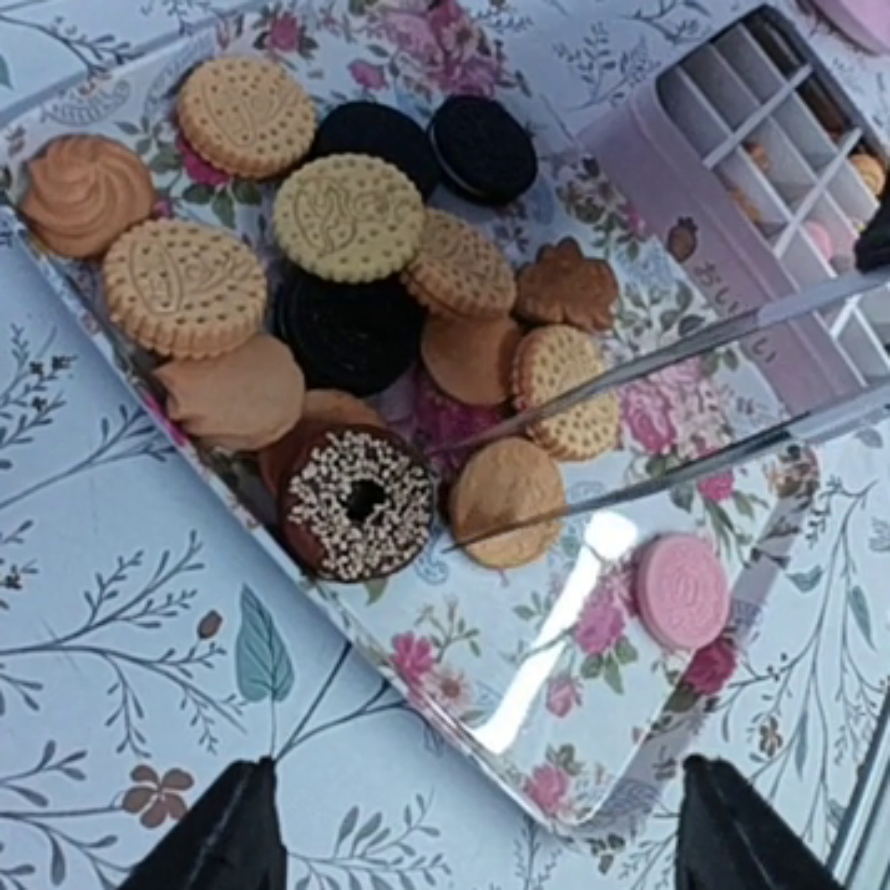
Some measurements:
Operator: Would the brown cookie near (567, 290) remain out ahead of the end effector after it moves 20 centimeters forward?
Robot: yes
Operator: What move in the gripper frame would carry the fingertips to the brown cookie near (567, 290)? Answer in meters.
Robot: 0.032 meters to the right, then 0.024 meters down, then 0.243 meters forward
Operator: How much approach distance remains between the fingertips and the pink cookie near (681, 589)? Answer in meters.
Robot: 0.177 meters
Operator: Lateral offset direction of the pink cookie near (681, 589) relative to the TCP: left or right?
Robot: right
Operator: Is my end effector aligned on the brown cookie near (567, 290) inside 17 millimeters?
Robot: no
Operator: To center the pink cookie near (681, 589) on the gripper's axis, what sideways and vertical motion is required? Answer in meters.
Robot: 0.074 meters to the right, then 0.116 meters down
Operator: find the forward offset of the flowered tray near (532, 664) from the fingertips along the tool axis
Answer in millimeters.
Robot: 136 millimeters
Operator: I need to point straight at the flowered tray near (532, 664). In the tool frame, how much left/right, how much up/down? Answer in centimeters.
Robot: 1.6 centimeters to the right, then 11.2 centimeters down
